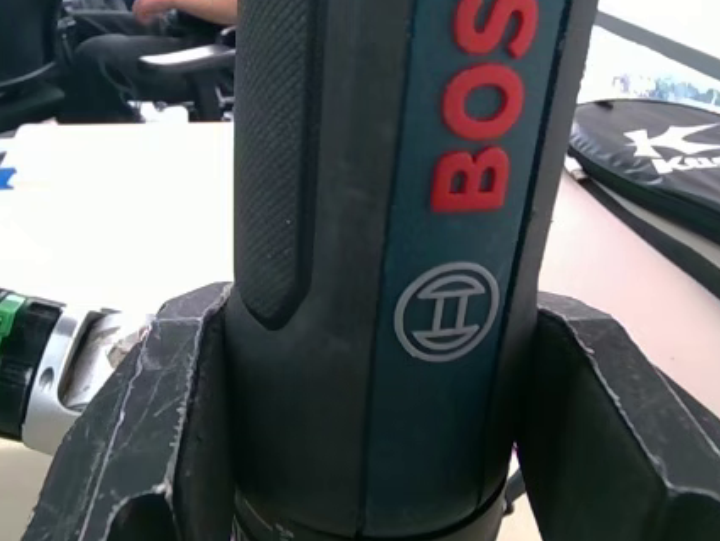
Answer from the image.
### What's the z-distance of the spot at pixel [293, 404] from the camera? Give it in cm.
I'd estimate 7.4cm.

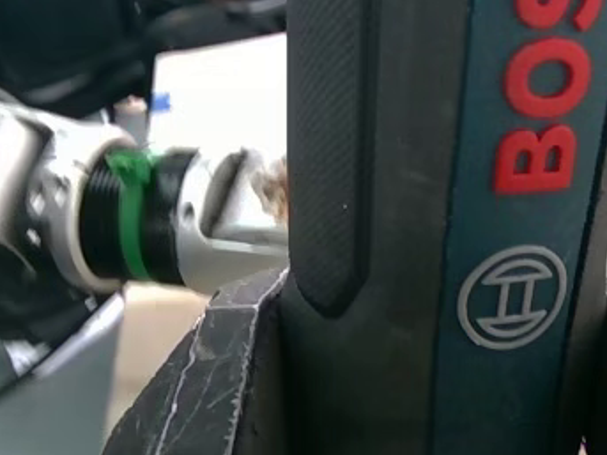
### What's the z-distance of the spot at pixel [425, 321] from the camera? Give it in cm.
I'd estimate 6.5cm.

